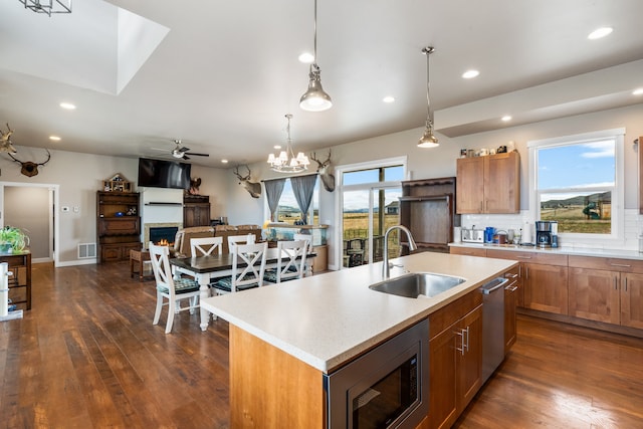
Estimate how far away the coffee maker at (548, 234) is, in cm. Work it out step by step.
Edges: (546, 220), (546, 247)
True span ≈ 36.4 cm
Span in pixels = 247 − 220 = 27 px
Focal length ≈ 300 px
Distance from the camera = focal length × true span / span in pixels = 300 × 36.4 / 27 = 404.4 cm
